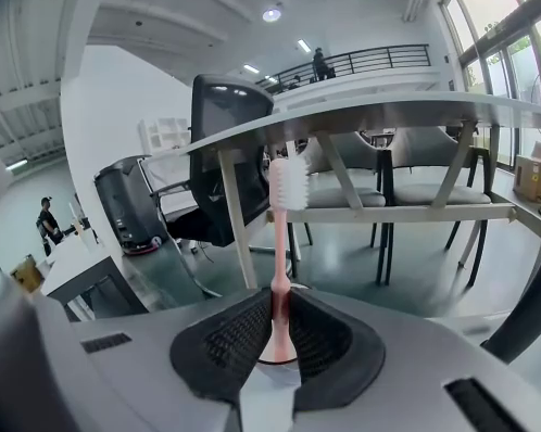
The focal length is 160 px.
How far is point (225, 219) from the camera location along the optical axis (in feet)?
1.973

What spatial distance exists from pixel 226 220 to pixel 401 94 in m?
0.596

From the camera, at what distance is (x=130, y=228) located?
5.080ft

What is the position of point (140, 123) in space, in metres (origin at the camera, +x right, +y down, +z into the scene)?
(-2.387, -1.643, 2.311)

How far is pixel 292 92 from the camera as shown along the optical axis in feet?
14.768

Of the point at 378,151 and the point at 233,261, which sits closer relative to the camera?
the point at 378,151

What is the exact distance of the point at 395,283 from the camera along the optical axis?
634mm

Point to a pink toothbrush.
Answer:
(281, 228)

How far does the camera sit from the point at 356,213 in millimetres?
520

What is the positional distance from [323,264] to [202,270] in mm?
834

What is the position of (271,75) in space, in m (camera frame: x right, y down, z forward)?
(-0.067, -5.358, 5.059)

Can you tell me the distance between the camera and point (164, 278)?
111.6 cm

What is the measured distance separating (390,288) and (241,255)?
0.693 m

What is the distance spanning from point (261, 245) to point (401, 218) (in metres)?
1.037

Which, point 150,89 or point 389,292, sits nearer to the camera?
point 389,292

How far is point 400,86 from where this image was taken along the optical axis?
119.08 inches

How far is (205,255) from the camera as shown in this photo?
4.298 feet

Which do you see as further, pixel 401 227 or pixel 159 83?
pixel 159 83
